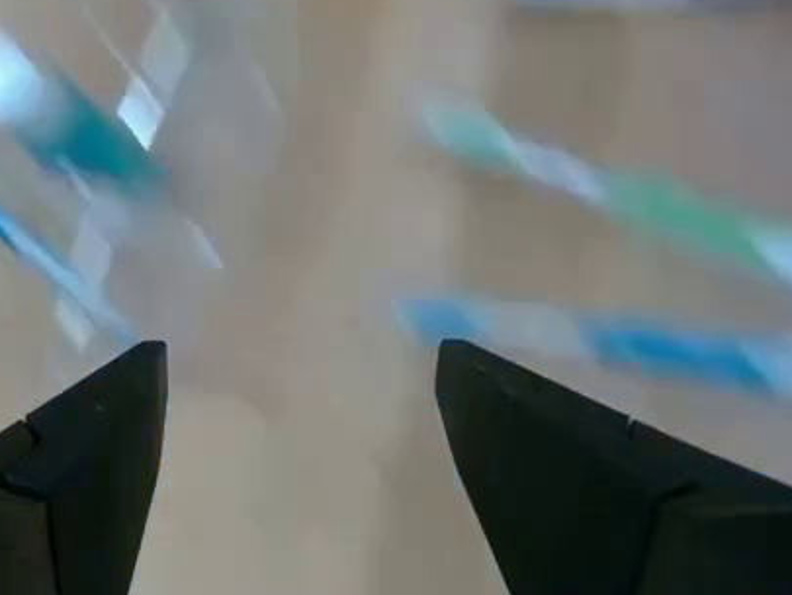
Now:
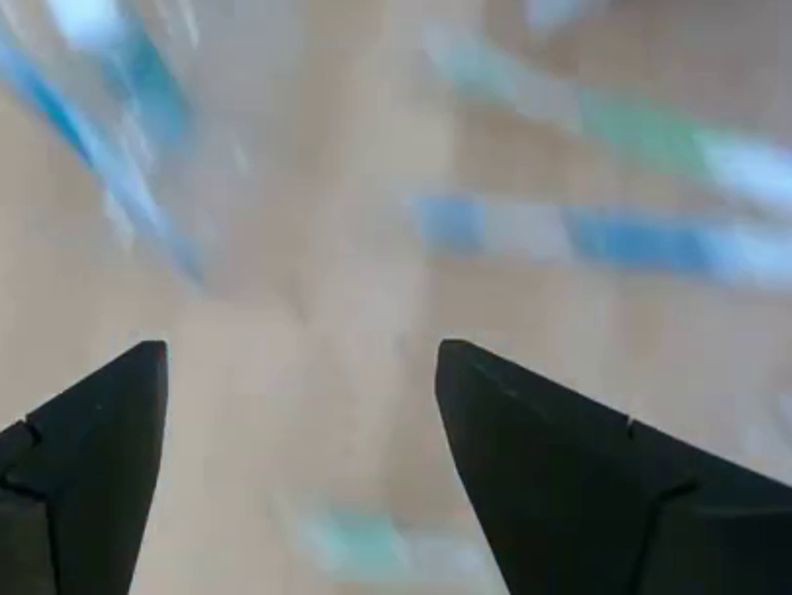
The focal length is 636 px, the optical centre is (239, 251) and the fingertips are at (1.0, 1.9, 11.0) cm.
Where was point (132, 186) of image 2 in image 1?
[78, 287]
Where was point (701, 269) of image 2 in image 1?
[747, 383]
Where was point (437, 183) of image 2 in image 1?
[433, 270]
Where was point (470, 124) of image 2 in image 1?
[475, 198]
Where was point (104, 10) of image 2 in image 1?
[45, 100]
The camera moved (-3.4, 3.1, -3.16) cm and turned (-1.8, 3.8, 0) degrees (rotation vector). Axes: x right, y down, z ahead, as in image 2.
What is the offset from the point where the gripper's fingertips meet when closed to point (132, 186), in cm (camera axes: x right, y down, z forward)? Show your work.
Same point in image 1: (78, 287)
Lens distortion: small
Corrected for the turn = (78, 287) rotated by (1.8, -3.8, 0) degrees = (33, 267)
Disparity in x = 33 - 132 = -99 px
Pixels from centre = 33 - 239 = -206 px
Depth = (focal length * move right - pixels from centre * move ahead) / disparity = (636 * (-3.4) - (-206) * (-3.16)) / (-99) = (-2162.4 - 650.96) / (-99) = -2813.36 / (-99) = 28.4 cm
Right of the camera = (x - centre x) * depth / focal length = (132 - 239) * 28.4 / 636 = -4.8 cm
Down from the camera = (y - centre y) * depth / focal length = (186 - 251) * 28.4 / 636 = -2.9 cm
Offset = (right, down, depth) - fingertips = (-4.8, -2.9, 28.4) - (1.0, 1.9, 11.0) = (-5.8, -4.8, 17.4) cm
Is that point where the fingertips would close? no
